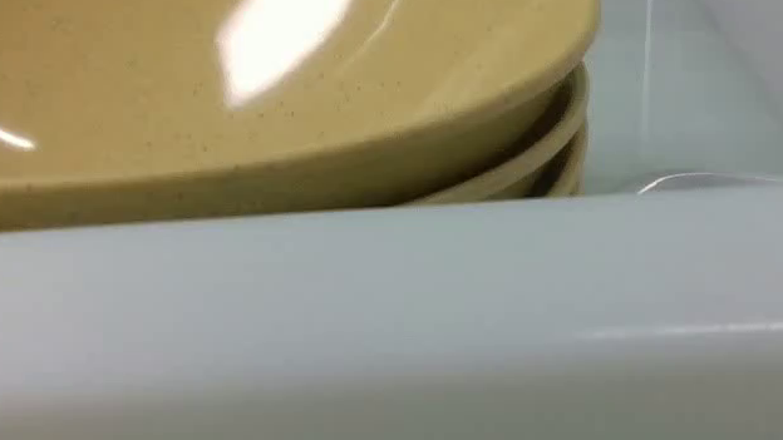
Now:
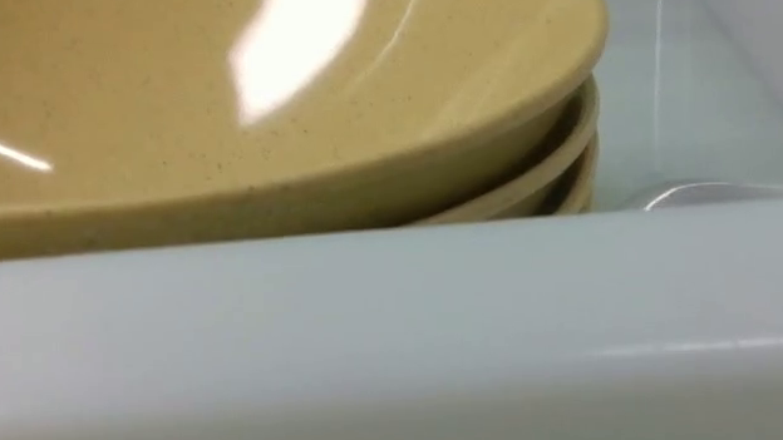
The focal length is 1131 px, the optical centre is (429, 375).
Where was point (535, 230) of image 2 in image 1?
[528, 211]
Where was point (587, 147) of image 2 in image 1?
[577, 132]
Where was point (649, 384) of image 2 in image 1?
[640, 365]
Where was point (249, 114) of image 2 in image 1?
[235, 96]
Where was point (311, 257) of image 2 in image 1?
[302, 235]
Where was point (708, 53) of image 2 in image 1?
[697, 45]
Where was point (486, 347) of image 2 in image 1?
[477, 327]
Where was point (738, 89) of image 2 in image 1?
[726, 82]
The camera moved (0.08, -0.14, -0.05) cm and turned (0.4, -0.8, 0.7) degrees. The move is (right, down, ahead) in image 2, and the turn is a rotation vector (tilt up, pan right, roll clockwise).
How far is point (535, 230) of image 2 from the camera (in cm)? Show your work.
Match in image 1: (528, 211)
Lens distortion: small
With the camera's turn undone = (528, 211) rotated by (-0.4, 0.8, -0.7) degrees = (542, 218)
Parallax in y = 218 - 230 = -12 px
Pixels from centre = 218 - 375 = -157 px
Depth = (focal length · move down - pixels from centre · move ahead) / parallax = (1131 · (-0.14) - (-157) · (-0.05)) / (-12) = (-158.34 - 7.85) / (-12) = -166.19 / (-12) = 13.8 cm
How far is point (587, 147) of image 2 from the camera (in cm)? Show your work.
Match in image 1: (577, 132)
Lens distortion: small
With the camera's turn undone = (577, 132) rotated by (-0.4, 0.8, -0.7) degrees = (590, 138)
Parallax in y = 138 - 147 = -9 px, too small to triangulate
Depth by eye ≈ 23.3 cm
